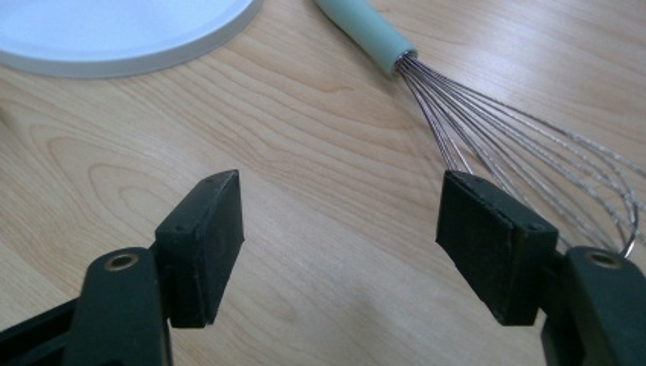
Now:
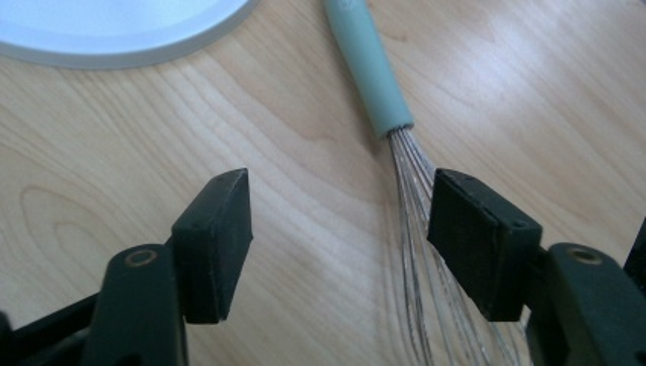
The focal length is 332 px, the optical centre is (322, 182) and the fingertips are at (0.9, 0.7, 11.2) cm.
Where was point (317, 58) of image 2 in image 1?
[318, 35]
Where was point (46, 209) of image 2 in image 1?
[111, 179]
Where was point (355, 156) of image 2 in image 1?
[374, 97]
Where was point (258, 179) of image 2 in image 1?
[290, 127]
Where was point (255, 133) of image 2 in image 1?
[279, 95]
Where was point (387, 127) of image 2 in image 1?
[392, 59]
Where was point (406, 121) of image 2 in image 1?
[407, 48]
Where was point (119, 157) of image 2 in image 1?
[167, 131]
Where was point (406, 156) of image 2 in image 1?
[422, 82]
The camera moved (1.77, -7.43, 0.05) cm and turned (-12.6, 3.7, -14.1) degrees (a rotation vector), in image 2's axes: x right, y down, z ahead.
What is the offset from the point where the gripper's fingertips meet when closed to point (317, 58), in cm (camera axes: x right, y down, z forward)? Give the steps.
Same point in image 1: (318, 35)
Lens distortion: small
Without the rotation = (318, 35) rotated by (12.6, -3.7, 14.1) degrees = (345, -61)
Shift in y = -61 − 58 = -119 px
Pixels from centre = -61 − 182 = -243 px
Depth = (focal length × move down − pixels from centre × move ahead) ÷ shift = (332 × (-7.43) − (-243) × 0.05) ÷ (-119) = (-2466.76 − (-12.15)) ÷ (-119) = -2454.61 ÷ (-119) = 20.6 cm
Right of the camera = (x − centre x) × depth ÷ focal length = (317 − 322) × 20.6 ÷ 332 = -0.3 cm
Down from the camera = (y − centre y) × depth ÷ focal length = (58 − 182) × 20.6 ÷ 332 = -7.7 cm
From the fingertips = (right, down, depth) − fingertips = (-0.3, -7.7, 20.6) − (0.9, 0.7, 11.2) = (-1.2, -8.4, 9.4) cm
If I closed now, would that point be between the fingertips? no
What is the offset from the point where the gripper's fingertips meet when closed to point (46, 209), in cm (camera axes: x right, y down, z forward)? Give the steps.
Same point in image 1: (111, 179)
Lens distortion: small
Without the rotation = (111, 179) rotated by (12.6, -3.7, 14.1) degrees = (86, 44)
Shift in y = 44 − 209 = -165 px
Pixels from centre = 44 − 182 = -138 px
Depth = (focal length × move down − pixels from centre × move ahead) ÷ shift = (332 × (-7.43) − (-138) × 0.05) ÷ (-165) = (-2466.76 − (-6.9)) ÷ (-165) = -2459.86 ÷ (-165) = 14.9 cm
Right of the camera = (x − centre x) × depth ÷ focal length = (46 − 322) × 14.9 ÷ 332 = -12.4 cm
Down from the camera = (y − centre y) × depth ÷ focal length = (209 − 182) × 14.9 ÷ 332 = 1.2 cm
From the fingertips = (right, down, depth) − fingertips = (-12.4, 1.2, 14.9) − (0.9, 0.7, 11.2) = (-13.3, 0.5, 3.7) cm
If I closed now, would that point be between the fingertips? no
